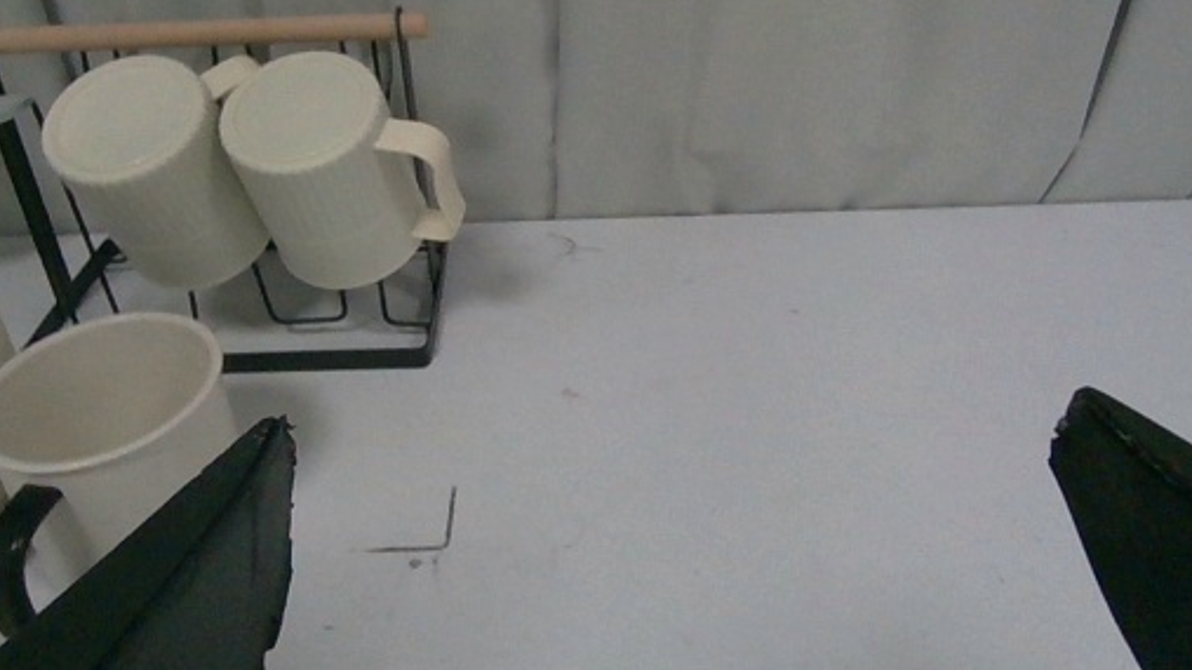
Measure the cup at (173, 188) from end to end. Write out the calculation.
Physical size ≈ 11.7 cm
Edge pixels: (91, 73), (234, 274)
Size in pixels = sqrt((234 - 91)^2 + (274 - 73)^2) = 247 px
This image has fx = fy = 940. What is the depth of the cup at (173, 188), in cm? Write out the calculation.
Distance = focal length * physical size / size in pixels = 940 * 11.7 / 247 = 44.5 cm
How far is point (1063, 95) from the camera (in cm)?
57.4
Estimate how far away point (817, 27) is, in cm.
55.0
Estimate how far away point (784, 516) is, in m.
0.420
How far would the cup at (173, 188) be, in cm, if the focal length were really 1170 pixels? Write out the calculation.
Distance = focal length * physical size / size in pixels = 1170 * 11.7 / 247 = 55.4 cm
